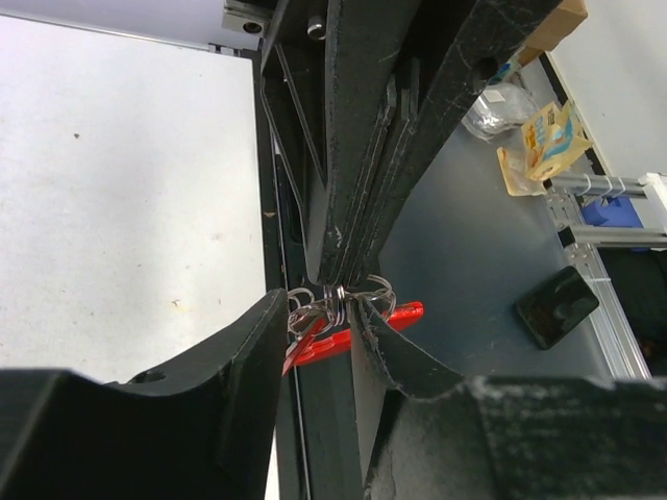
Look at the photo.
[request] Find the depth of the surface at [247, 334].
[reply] 100mm.
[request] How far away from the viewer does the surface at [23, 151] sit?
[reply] 490mm.
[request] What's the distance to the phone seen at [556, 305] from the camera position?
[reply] 648mm.
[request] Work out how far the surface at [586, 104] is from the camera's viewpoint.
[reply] 1924mm.
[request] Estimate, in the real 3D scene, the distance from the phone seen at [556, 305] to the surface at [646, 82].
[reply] 1589mm.
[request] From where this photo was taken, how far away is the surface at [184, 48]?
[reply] 642mm.
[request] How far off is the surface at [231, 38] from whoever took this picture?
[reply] 697mm.
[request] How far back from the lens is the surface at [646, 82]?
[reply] 1662mm.
